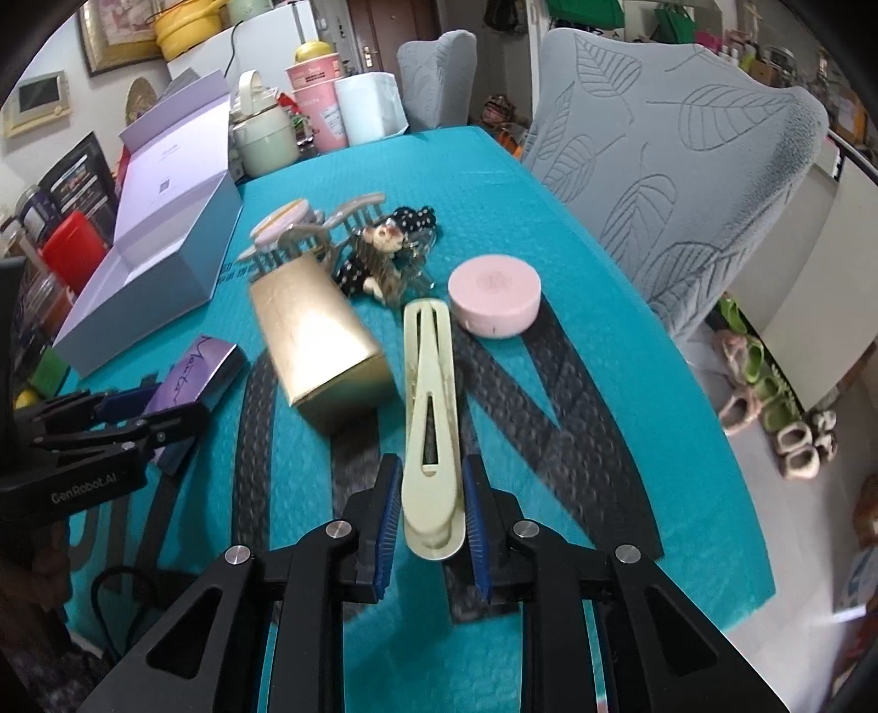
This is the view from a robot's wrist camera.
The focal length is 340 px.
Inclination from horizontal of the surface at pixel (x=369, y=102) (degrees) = 87
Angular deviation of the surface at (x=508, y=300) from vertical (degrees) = 87
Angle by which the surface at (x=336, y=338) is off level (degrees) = 2
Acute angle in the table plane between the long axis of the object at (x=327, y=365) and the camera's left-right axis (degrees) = 55
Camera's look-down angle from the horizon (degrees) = 52
